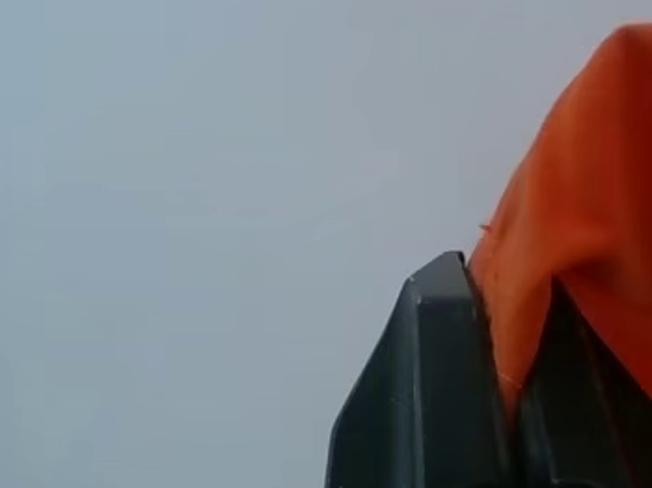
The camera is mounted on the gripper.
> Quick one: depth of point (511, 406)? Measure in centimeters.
6.8cm
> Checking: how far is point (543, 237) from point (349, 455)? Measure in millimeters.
30mm
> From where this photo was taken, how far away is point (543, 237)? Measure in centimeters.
7.5cm
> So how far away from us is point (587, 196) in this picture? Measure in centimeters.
7.6cm
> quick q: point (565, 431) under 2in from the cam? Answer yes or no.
no
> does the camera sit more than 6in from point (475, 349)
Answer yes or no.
no
